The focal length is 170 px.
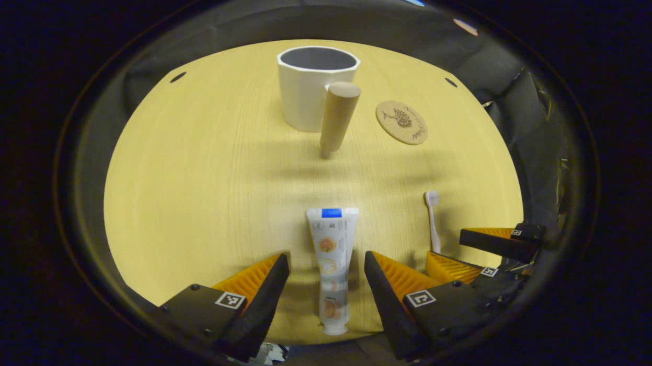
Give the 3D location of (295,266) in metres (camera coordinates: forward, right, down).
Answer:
(0.142, -0.030, 0.092)

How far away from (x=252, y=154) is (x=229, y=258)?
0.429ft

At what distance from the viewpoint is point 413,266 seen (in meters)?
0.154

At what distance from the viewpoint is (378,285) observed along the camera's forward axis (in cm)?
9.3

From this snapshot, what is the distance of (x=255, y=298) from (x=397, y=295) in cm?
8.4

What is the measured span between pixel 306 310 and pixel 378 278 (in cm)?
10.3

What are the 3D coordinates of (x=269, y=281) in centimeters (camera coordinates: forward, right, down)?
(9.3, -3.9, 7.7)

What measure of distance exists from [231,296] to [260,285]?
25mm

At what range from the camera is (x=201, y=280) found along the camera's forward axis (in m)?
0.120

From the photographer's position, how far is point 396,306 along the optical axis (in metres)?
0.062

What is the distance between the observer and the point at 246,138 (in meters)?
0.177

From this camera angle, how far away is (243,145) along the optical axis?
17.4 cm

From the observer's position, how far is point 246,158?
0.171m

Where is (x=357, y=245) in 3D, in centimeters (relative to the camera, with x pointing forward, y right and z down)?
(15.5, 3.2, 7.1)

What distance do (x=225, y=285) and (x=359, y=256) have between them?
12.7 cm

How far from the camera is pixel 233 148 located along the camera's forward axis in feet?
0.565

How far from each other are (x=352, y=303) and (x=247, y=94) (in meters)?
0.335

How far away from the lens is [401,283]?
3.25 inches
